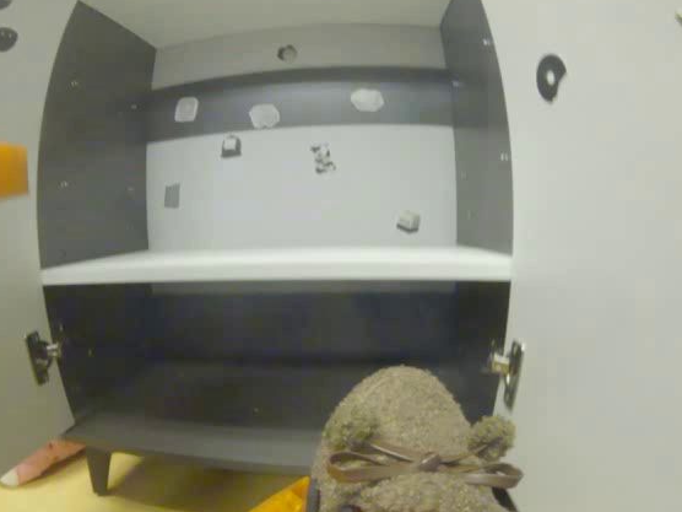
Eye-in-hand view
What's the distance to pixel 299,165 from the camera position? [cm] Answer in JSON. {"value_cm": 60}
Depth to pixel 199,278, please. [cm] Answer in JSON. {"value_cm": 32}
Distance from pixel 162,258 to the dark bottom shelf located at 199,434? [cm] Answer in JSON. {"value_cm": 22}
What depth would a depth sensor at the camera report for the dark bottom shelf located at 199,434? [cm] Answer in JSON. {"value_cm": 35}
